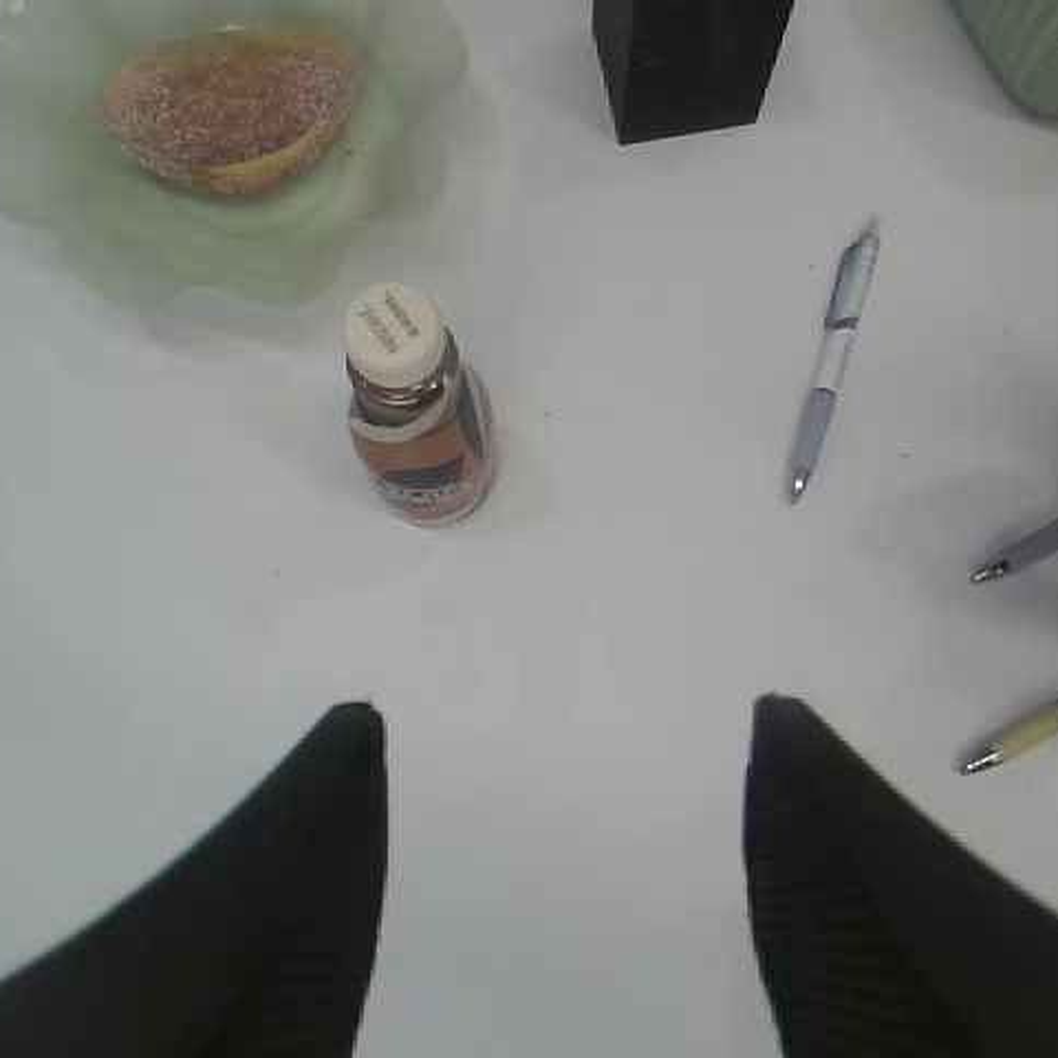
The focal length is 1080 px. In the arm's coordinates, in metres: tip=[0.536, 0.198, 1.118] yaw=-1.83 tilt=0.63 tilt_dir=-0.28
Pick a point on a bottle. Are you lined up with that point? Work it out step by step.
Bottle: at (419, 408)
Going straight down, the gripper lands at: (539, 784)
Error right in the picture ≈ -0.043 m
Error up in the picture ≈ 0.123 m
Picture right, in the arm's axes = (cos(yaw), sin(yaw)) = (cos(-1.83), sin(-1.83)) = (-0.256, -0.967)
Picture up, in the arm's axes = (-sin(yaw), cos(yaw)) = (0.967, -0.256)
Move = error right × picture right + error up × picture up = -0.043 × (-0.256, -0.967) + 0.123 × (0.967, -0.256) = (0.130, 0.010) m
Goal = tip + move = (0.536, 0.198) + (0.130, 0.010) = (0.666, 0.208) m
Length of the move = √(0.130² + 0.010²) = 0.130 m
Lined up (within 0.02 m)? 0.130 ≥ 0.02, so no
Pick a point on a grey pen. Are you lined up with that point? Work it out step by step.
Grey pen: at (860, 258)
Going straight down, the gripper lands at: (539, 784)
Error right in the picture ≈ 0.152 m
Error up in the picture ≈ 0.243 m
Picture right, in the arm's axes = (cos(yaw), sin(yaw)) = (cos(-1.83), sin(-1.83)) = (-0.256, -0.967)
Picture up, in the arm's axes = (-sin(yaw), cos(yaw)) = (0.967, -0.256)
Move = error right × picture right + error up × picture up = 0.152 × (-0.256, -0.967) + 0.243 × (0.967, -0.256) = (0.196, -0.209) m
Goal = tip + move = (0.536, 0.198) + (0.196, -0.209) = (0.732, -0.011) m
Length of the move = √(0.196² + (-0.209)²) = 0.287 m
Lined up (within 0.02 m)? 0.287 ≥ 0.02, so no
